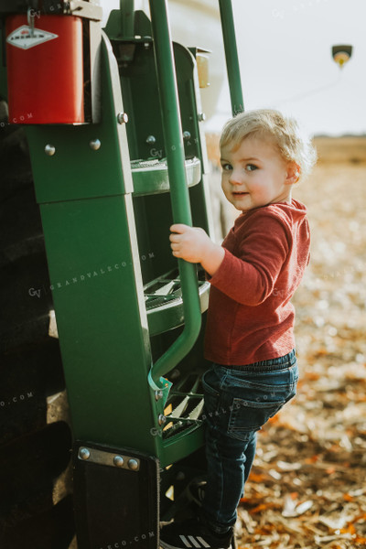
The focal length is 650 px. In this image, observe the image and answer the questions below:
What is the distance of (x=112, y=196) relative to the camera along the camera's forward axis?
144 cm

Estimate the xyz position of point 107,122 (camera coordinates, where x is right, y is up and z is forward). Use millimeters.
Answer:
(-162, 328, 1404)

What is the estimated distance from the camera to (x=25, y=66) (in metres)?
1.29

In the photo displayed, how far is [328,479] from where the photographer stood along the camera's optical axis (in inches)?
107

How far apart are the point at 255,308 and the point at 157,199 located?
612 mm

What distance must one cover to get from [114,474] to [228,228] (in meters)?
2.05

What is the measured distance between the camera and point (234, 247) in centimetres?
164

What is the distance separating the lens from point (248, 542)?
2.34 metres

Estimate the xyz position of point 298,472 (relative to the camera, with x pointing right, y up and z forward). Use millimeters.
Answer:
(492, -842, 2777)

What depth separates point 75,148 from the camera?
4.68 feet

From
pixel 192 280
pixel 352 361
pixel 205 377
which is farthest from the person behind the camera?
pixel 352 361

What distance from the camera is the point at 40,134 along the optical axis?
1.43 m

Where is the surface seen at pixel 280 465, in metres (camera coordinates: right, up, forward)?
(0.42, -0.83, 2.83)

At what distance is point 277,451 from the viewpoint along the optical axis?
296 centimetres

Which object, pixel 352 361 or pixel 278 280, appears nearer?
pixel 278 280

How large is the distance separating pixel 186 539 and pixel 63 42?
4.18 ft

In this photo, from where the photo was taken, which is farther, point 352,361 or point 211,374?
point 352,361

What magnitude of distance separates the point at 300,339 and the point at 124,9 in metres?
3.01

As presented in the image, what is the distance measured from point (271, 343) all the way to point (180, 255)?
1.25ft

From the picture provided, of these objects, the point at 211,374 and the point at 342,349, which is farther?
the point at 342,349

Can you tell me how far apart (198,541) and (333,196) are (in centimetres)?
1006

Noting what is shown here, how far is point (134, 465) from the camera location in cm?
155

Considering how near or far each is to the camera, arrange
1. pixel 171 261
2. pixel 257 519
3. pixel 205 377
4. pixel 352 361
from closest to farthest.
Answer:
pixel 205 377, pixel 171 261, pixel 257 519, pixel 352 361
